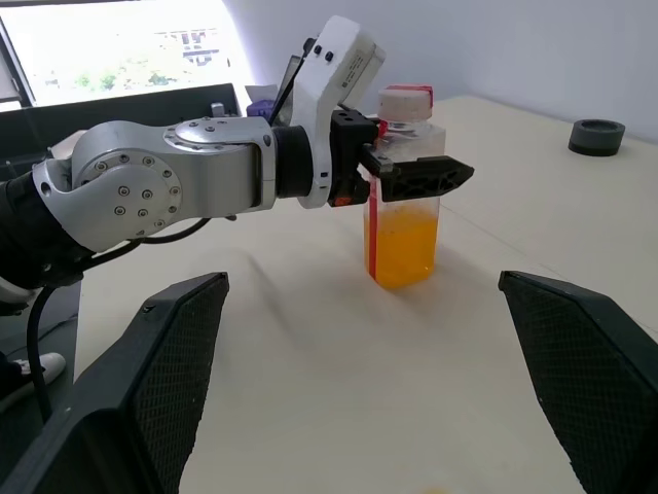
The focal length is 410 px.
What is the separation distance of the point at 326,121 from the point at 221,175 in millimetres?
70

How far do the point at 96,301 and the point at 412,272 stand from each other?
0.28 meters

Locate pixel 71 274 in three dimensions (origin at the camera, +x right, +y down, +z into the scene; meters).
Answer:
(-0.151, 0.017, 0.241)

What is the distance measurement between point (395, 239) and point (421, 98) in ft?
0.35

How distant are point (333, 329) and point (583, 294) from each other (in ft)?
0.81

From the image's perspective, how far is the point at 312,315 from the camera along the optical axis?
329mm

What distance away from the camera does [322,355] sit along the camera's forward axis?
0.965 ft

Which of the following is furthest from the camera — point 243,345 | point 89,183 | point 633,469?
point 243,345

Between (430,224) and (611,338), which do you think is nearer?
(611,338)

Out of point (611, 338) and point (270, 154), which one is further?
point (270, 154)

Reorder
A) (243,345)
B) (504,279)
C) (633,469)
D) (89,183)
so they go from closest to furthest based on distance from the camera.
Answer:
(633,469)
(504,279)
(89,183)
(243,345)

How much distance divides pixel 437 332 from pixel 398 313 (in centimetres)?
3.4

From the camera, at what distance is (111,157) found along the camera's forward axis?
0.21m

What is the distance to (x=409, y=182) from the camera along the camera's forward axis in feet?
0.85

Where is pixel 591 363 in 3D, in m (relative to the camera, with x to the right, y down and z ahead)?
(0.047, 0.021, 0.069)

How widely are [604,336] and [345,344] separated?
0.24 m

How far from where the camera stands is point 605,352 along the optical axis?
67 mm

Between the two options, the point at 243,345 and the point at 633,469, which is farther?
the point at 243,345

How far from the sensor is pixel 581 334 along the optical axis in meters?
0.07

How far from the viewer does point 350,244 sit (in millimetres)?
411

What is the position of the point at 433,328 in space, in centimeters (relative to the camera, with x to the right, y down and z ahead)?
(8.5, 6.4, 31.3)

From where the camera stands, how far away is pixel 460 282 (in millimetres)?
358

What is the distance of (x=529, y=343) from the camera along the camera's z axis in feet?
0.29
